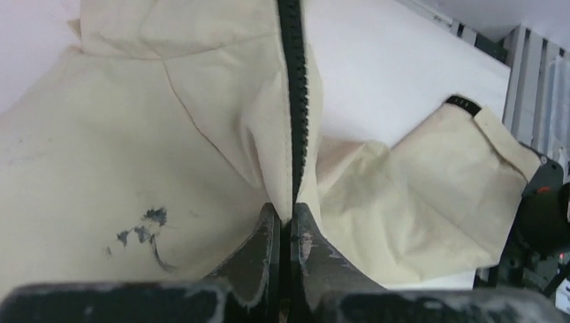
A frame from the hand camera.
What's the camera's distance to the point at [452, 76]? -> 458mm.
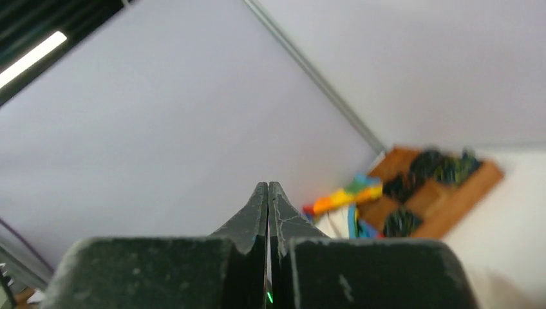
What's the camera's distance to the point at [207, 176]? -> 883mm.
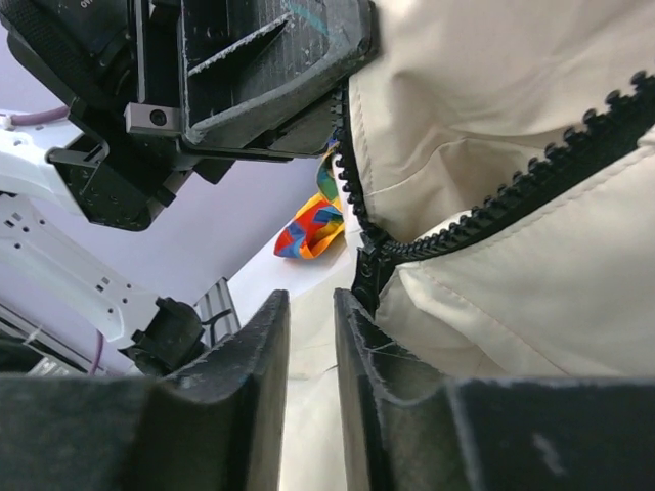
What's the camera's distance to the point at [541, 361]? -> 111mm.
